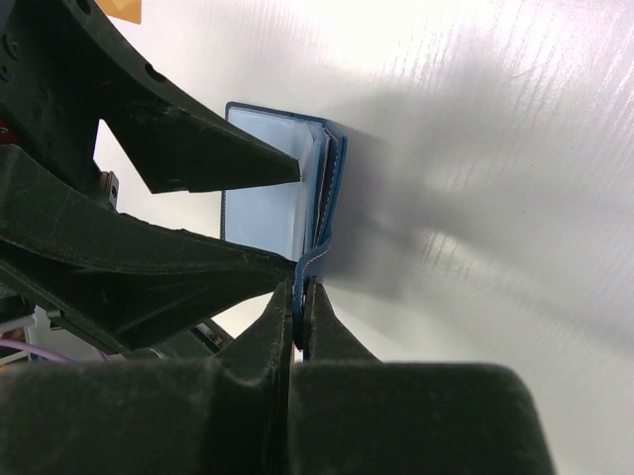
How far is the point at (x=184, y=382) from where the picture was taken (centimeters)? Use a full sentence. From the lens, the point at (x=184, y=382) is about 3.3 centimeters away.
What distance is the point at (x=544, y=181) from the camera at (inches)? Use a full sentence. The point at (x=544, y=181) sits 6.2 inches from the camera.
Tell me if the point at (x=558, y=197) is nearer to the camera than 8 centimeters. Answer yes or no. No.
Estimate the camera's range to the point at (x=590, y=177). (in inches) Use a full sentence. The depth of the point at (x=590, y=177) is 5.8 inches.
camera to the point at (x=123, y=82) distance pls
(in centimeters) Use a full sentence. The point at (x=123, y=82) sits 14.4 centimeters from the camera.
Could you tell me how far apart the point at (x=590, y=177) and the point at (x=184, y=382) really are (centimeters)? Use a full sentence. Between the point at (x=590, y=177) and the point at (x=184, y=382), the distance is 16.7 centimeters.
